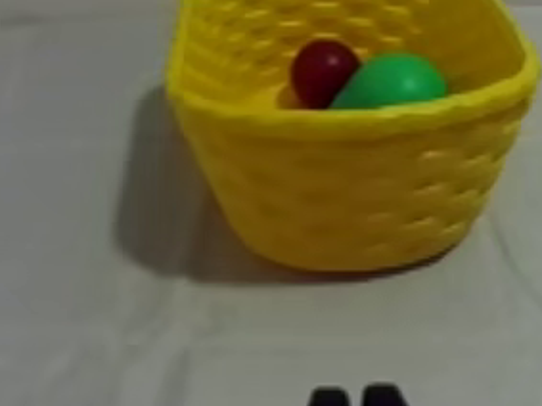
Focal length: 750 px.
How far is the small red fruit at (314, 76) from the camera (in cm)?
50.7
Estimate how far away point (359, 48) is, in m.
0.529
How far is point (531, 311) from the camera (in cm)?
36.4
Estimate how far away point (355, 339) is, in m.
0.360
